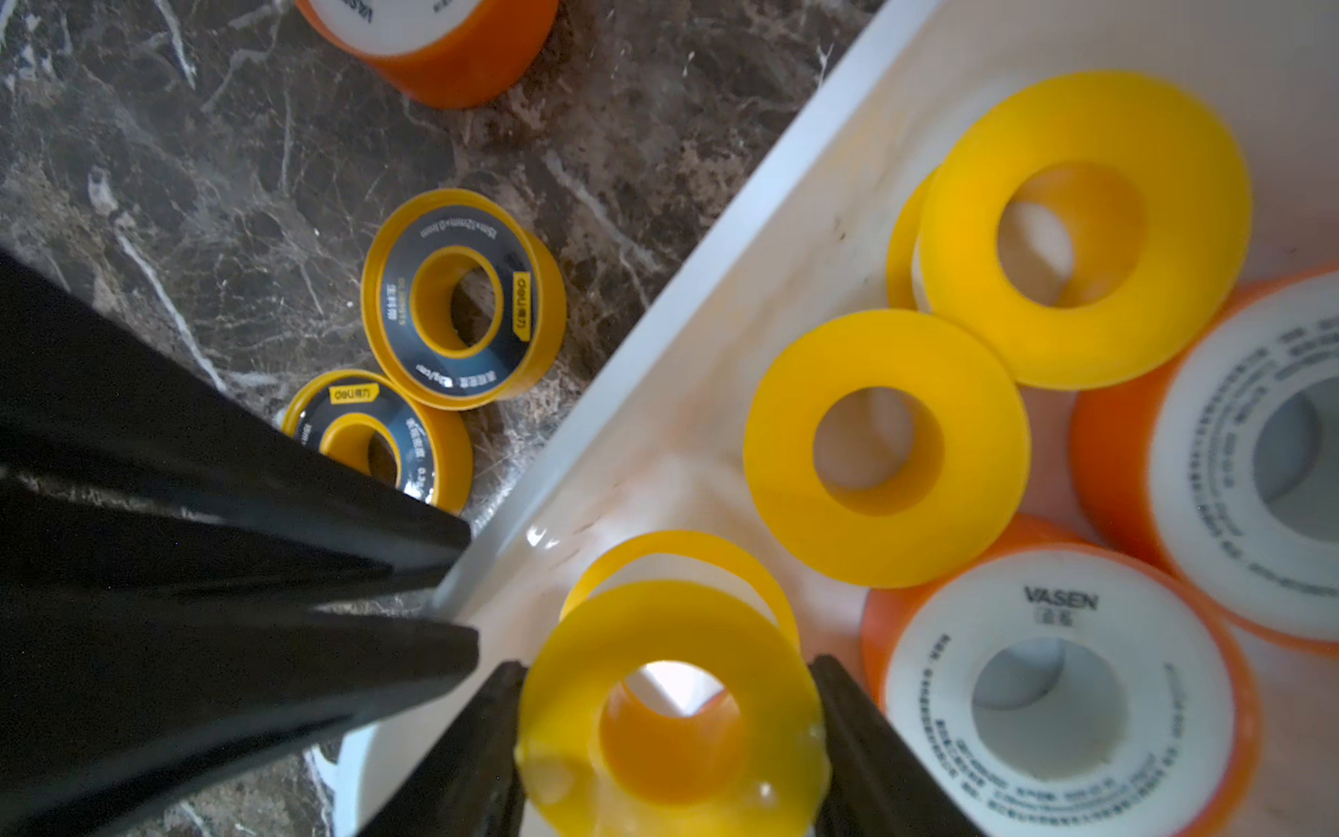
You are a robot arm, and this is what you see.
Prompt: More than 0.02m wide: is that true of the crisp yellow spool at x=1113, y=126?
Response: Yes

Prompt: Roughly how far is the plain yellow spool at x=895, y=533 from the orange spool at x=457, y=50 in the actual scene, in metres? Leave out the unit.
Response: 0.155

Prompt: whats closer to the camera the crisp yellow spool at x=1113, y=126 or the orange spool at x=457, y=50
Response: crisp yellow spool

